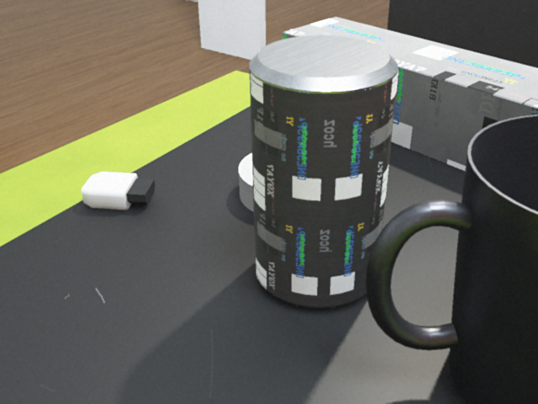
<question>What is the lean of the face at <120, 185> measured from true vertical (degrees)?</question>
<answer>89 deg</answer>
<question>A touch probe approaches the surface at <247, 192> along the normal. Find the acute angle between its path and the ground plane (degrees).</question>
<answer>0 deg</answer>
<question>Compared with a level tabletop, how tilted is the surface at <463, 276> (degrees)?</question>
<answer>86 deg</answer>
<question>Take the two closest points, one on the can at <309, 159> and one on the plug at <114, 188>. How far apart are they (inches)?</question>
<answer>4 inches</answer>
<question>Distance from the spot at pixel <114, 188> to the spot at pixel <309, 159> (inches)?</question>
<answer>7 inches</answer>
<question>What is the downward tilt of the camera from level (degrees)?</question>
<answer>32 deg</answer>
